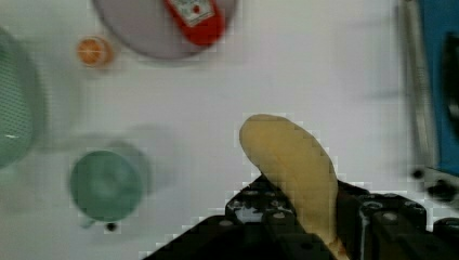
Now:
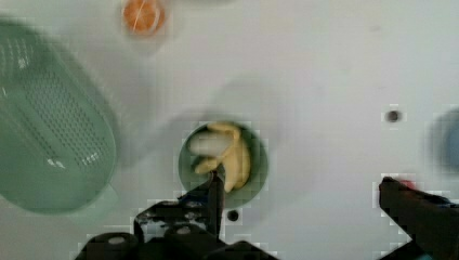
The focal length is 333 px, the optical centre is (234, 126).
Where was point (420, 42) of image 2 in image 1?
out of view
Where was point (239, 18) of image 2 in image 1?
out of view
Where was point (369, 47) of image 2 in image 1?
out of view
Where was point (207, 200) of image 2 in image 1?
on the gripper
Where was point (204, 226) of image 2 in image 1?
on the gripper
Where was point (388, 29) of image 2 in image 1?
out of view
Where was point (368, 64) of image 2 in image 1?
out of view
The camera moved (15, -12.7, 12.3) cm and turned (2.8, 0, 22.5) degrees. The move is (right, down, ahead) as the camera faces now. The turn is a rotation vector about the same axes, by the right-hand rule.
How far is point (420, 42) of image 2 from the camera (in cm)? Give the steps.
Match in image 1: out of view, so can't triangulate
Estimated depth ≈ 48.6 cm
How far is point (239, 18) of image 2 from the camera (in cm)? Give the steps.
Match in image 1: out of view, so can't triangulate
Estimated depth ≈ 49.0 cm
